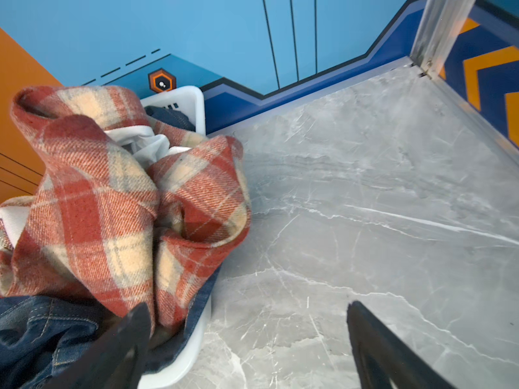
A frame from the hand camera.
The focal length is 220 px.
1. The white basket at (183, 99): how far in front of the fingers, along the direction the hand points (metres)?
Roughly 0.304 metres.
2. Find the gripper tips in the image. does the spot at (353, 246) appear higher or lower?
In the image, the spot at (353, 246) appears higher than the gripper tips.
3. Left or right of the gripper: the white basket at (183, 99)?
The white basket at (183, 99)? left.
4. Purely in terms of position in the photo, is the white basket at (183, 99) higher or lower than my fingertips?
In the photo, the white basket at (183, 99) appears higher than the fingertips.
